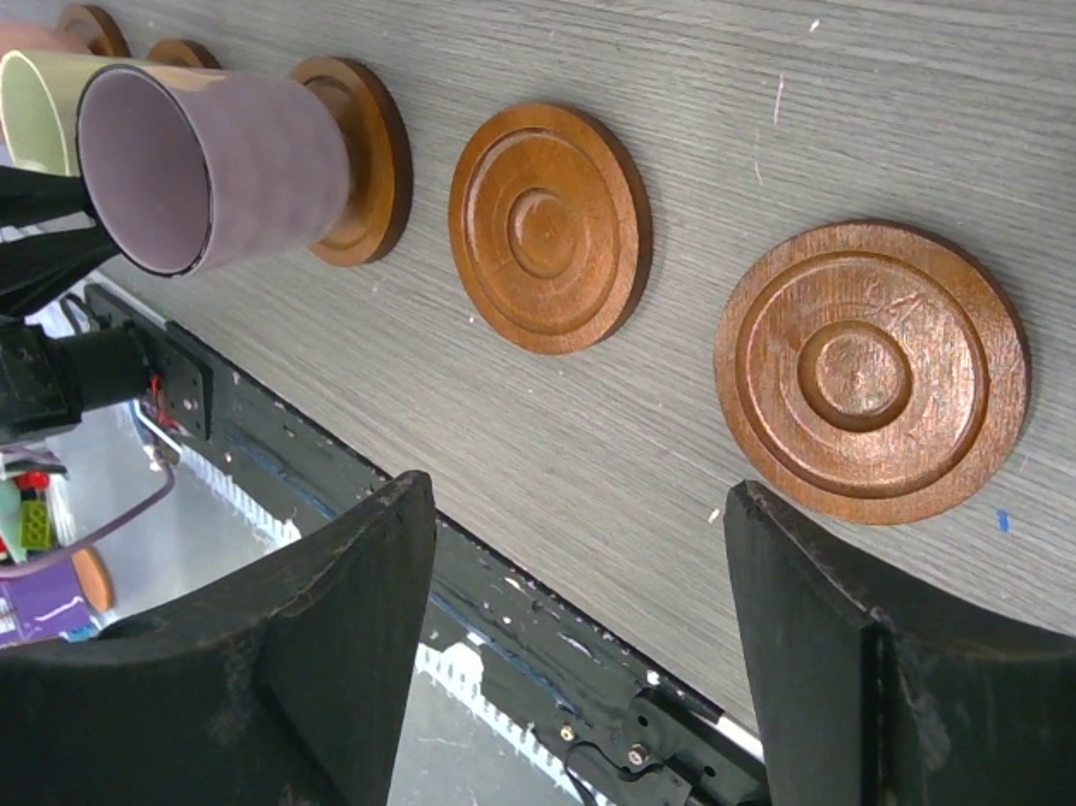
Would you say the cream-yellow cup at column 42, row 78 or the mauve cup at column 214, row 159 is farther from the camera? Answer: The cream-yellow cup
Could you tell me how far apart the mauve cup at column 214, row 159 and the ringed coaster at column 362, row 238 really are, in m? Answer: 0.099 meters
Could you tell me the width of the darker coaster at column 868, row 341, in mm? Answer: 107 millimeters
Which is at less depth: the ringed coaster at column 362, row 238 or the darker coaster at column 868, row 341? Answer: The darker coaster
